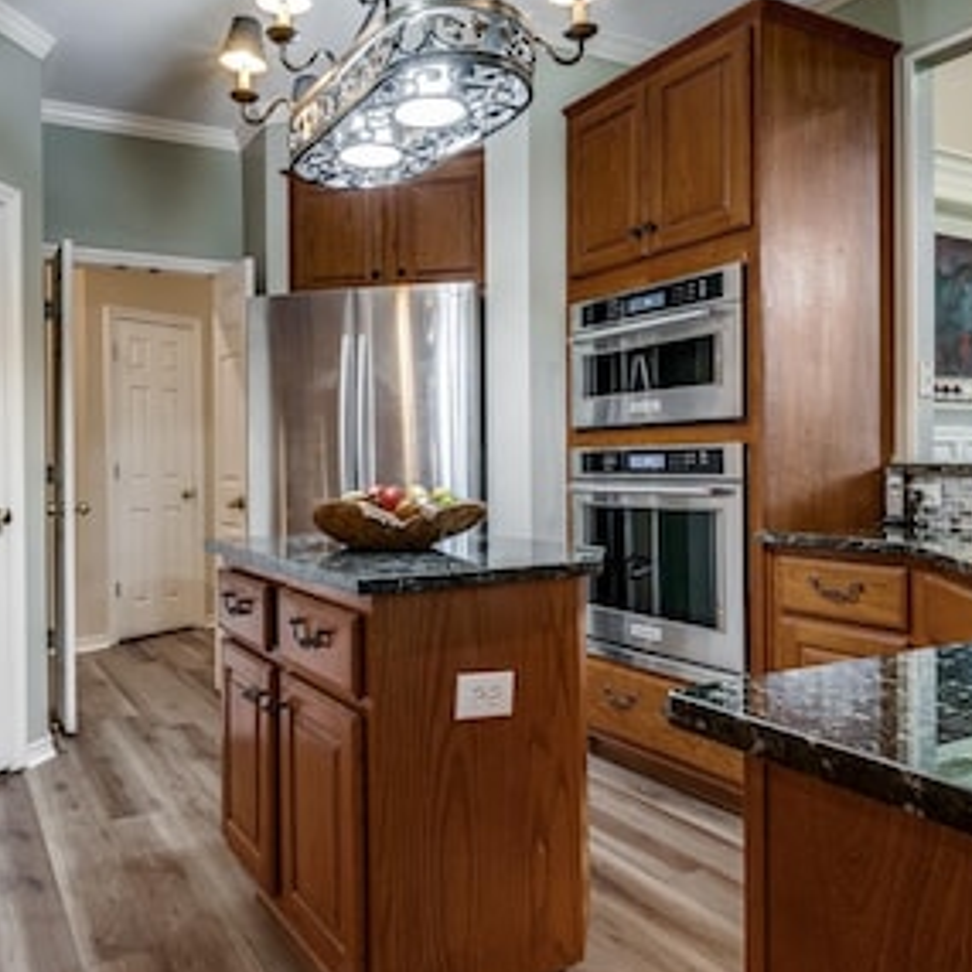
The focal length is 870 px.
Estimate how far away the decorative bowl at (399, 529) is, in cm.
187.0
